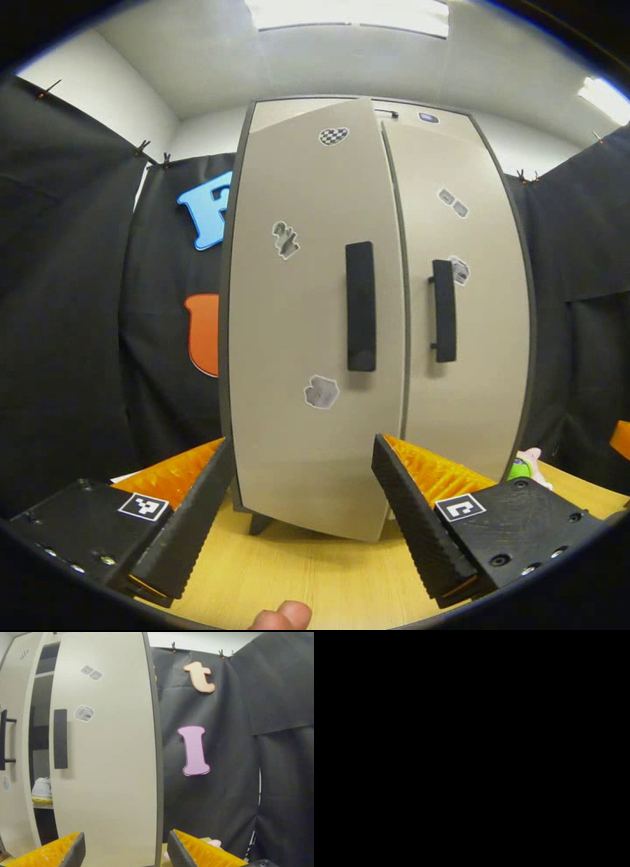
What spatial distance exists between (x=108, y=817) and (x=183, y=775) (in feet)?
2.127

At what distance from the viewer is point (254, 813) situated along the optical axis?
98.2 centimetres

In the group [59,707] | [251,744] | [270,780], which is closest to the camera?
[59,707]

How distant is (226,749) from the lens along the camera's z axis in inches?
40.06

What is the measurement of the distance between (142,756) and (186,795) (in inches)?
25.03

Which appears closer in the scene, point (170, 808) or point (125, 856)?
point (125, 856)

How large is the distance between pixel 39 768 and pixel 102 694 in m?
0.498

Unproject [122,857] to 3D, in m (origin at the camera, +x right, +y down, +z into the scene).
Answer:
(-0.075, 0.315, 0.367)

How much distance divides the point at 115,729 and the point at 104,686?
13.4 centimetres

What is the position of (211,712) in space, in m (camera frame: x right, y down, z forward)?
(0.343, -0.262, 1.034)

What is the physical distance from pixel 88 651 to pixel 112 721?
0.265 meters

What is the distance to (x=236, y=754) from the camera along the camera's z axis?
1.017 metres

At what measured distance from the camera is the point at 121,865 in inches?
14.23

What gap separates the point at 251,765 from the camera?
101.4 cm

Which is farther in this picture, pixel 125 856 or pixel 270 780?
pixel 270 780

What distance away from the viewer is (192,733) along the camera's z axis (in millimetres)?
998

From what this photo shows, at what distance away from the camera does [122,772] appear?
0.395 m

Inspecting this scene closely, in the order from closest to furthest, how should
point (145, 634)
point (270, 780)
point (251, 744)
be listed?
point (145, 634), point (270, 780), point (251, 744)

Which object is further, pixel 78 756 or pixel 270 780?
pixel 270 780

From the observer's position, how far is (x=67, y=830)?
0.333 m

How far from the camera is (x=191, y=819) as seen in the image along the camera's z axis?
93.8cm

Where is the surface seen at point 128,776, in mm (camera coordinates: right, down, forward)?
(-66, 71, 399)

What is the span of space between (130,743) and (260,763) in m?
0.942
